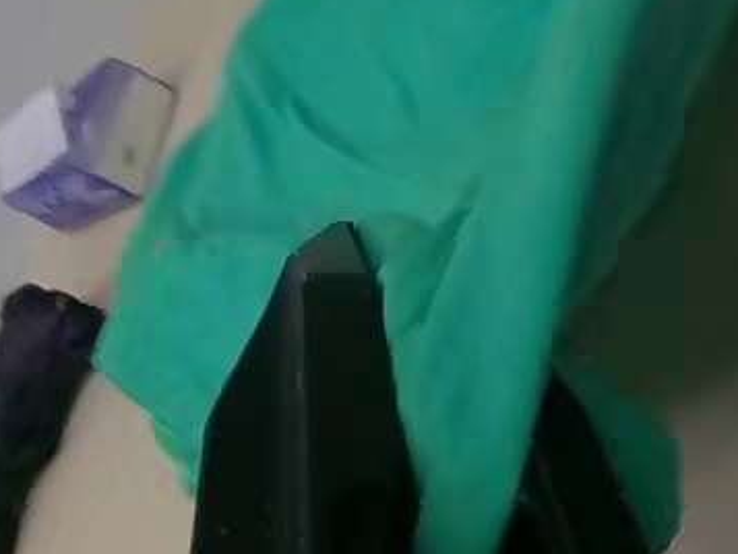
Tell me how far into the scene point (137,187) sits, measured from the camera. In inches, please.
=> About 20.6 inches.
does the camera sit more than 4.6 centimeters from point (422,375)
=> Yes.
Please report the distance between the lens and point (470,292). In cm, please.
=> About 6.6 centimeters.
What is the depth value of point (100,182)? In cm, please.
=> About 51.6 centimeters.
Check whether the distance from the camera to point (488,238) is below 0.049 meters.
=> No.
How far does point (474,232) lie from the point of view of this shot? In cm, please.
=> About 7.0 centimeters.
